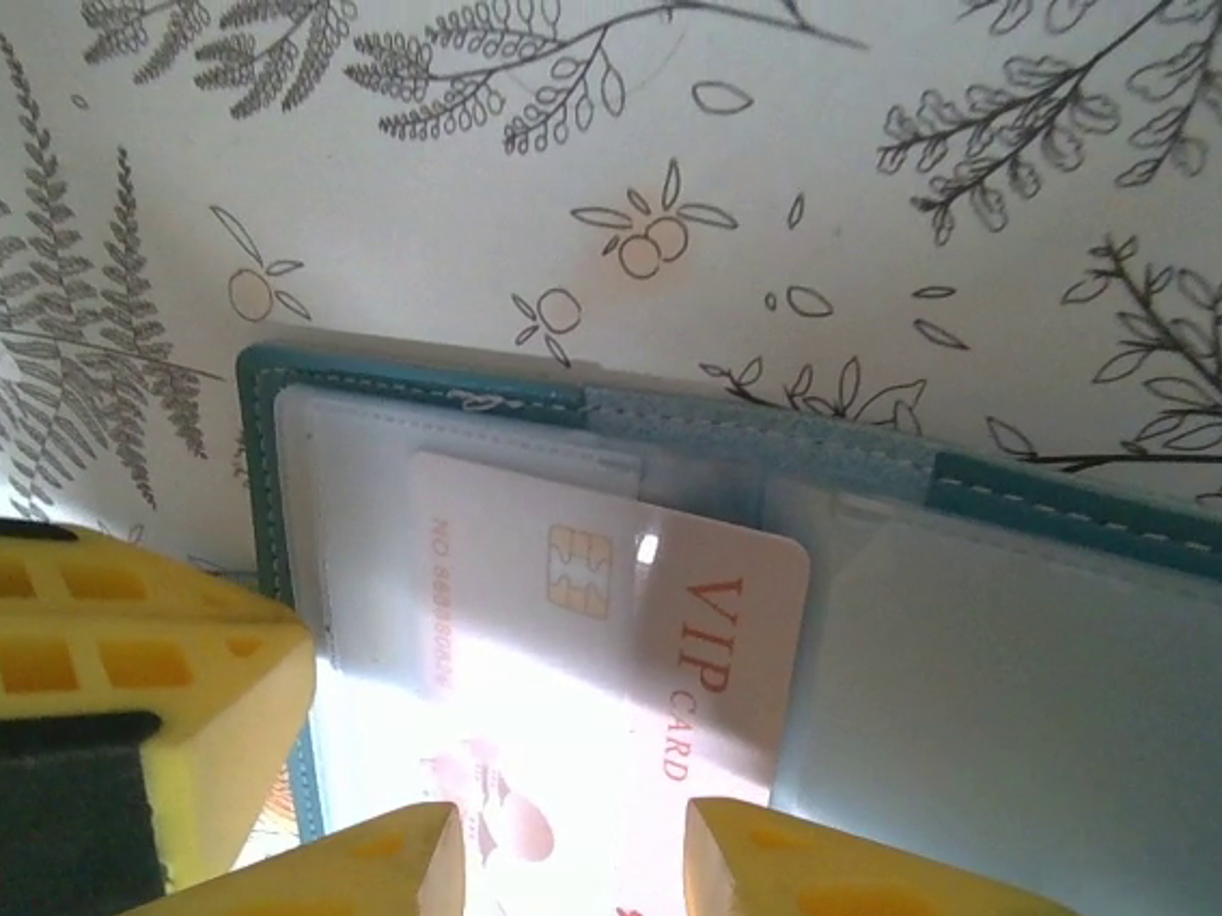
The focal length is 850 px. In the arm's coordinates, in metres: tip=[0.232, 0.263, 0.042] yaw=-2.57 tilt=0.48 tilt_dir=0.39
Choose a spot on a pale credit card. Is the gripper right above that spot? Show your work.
Pale credit card: at (608, 636)
Going straight down, the gripper lands at: (645, 737)
Error right in the image ≈ -0.006 m
Error up in the image ≈ 0.013 m
Image right, in the arm's axes = (cos(yaw), sin(yaw)) = (cos(-2.57), sin(-2.57)) = (-0.841, -0.541)
Image up, in the arm's axes = (-sin(yaw), cos(yaw)) = (0.541, -0.841)
Move = error right × image right + error up × image up = -0.006 × (-0.841, -0.541) + 0.013 × (0.541, -0.841) = (0.012, -0.008) m
Target = tip + move = (0.232, 0.263) + (0.012, -0.008) = (0.244, 0.255) m
Distance to move = √(0.012² + (-0.008)²) = 0.014 m
Lined up (within 0.02 m)? 0.014 < 0.02, so yes
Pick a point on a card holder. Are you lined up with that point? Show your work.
Card holder: at (1016, 688)
Going straight down, the gripper lands at: (645, 737)
Error right in the image ≈ 0.042 m
Error up in the image ≈ 0.015 m
Image right, in the arm's axes = (cos(yaw), sin(yaw)) = (cos(-2.57), sin(-2.57)) = (-0.841, -0.541)
Image up, in the arm's axes = (-sin(yaw), cos(yaw)) = (0.541, -0.841)
Move = error right × image right + error up × image up = 0.042 × (-0.841, -0.541) + 0.015 × (0.541, -0.841) = (-0.027, -0.035) m
Target = tip + move = (0.232, 0.263) + (-0.027, -0.035) = (0.205, 0.228) m
Distance to move = √((-0.027)² + (-0.035)²) = 0.044 m
Lined up (within 0.02 m)? 0.044 ≥ 0.02, so no
